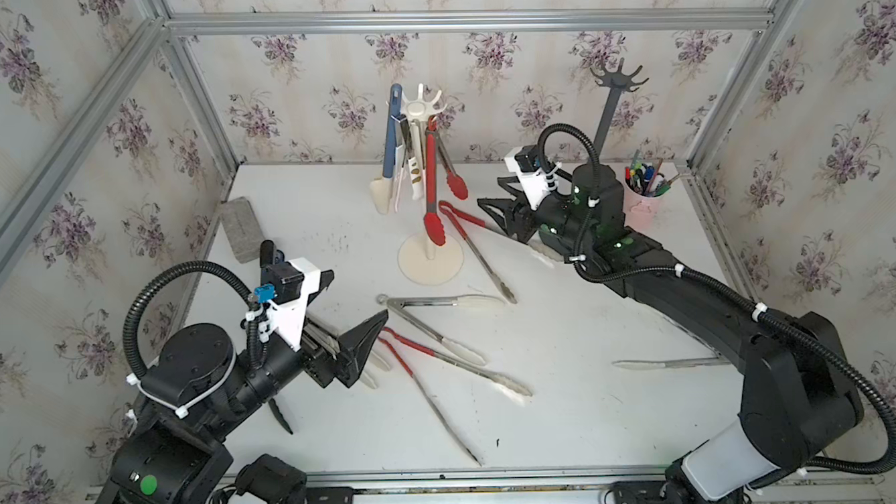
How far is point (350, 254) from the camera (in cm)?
106.3
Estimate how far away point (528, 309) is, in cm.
97.9
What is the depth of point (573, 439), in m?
0.822
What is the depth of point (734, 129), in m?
1.152
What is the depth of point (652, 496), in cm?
75.6
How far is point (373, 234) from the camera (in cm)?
109.2
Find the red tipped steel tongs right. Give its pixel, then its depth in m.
(434, 147), 0.764 m
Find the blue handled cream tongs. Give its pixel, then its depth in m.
(380, 189), 0.867 m
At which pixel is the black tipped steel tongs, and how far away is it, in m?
(274, 406), 0.826 m
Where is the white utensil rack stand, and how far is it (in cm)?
(440, 264), 104.3 cm
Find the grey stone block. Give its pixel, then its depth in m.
(245, 235), 1.051 m
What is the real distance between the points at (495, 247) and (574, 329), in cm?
24.0
